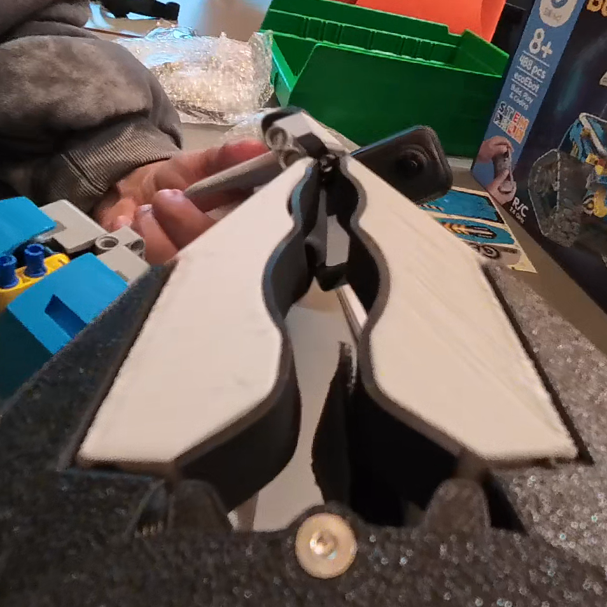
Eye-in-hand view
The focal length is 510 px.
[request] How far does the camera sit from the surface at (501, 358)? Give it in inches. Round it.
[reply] 3 in
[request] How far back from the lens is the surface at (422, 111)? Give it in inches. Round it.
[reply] 20 in
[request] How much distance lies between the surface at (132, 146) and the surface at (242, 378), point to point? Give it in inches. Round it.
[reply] 11 in
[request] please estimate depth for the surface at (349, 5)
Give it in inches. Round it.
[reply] 23 in
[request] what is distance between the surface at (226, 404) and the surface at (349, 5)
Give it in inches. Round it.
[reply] 26 in
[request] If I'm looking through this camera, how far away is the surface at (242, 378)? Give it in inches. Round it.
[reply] 3 in
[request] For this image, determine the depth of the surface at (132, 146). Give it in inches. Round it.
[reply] 12 in
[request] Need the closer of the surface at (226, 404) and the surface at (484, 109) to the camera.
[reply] the surface at (226, 404)
